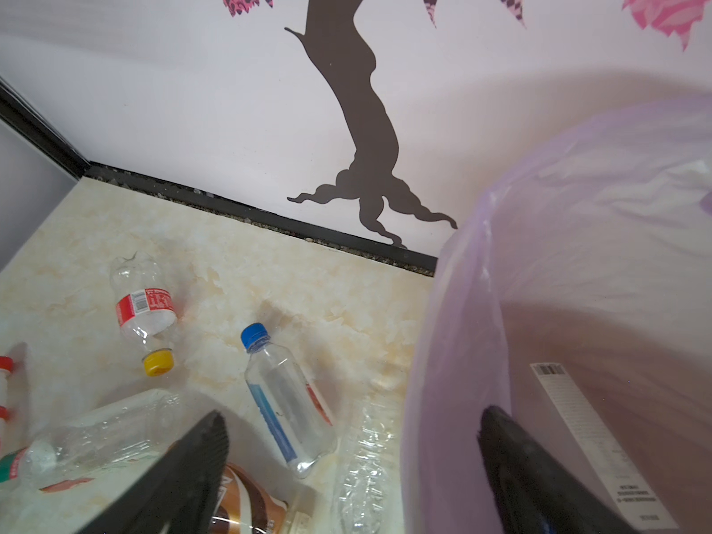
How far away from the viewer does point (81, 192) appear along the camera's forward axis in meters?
0.52

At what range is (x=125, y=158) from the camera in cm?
52.1

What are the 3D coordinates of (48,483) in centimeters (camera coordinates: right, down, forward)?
(-30.9, 20.3, 30.4)

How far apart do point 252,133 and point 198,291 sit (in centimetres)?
22.1

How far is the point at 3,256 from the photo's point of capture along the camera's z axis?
1.668ft

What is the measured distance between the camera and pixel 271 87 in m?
0.31

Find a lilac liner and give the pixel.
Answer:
(584, 301)

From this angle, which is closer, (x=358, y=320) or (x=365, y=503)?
(x=365, y=503)

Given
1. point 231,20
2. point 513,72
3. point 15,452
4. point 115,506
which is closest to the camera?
point 115,506

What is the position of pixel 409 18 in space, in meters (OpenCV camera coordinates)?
(0.041, -0.175, 0.220)

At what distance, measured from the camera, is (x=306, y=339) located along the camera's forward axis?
0.40m

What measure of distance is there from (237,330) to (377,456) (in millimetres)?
228

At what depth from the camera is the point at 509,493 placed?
0.280 feet

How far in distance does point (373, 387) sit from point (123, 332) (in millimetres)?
311

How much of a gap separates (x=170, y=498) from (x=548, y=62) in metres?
0.30

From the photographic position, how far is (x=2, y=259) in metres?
0.51

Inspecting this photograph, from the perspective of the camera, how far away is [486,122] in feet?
0.89

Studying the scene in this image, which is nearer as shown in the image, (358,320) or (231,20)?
(231,20)
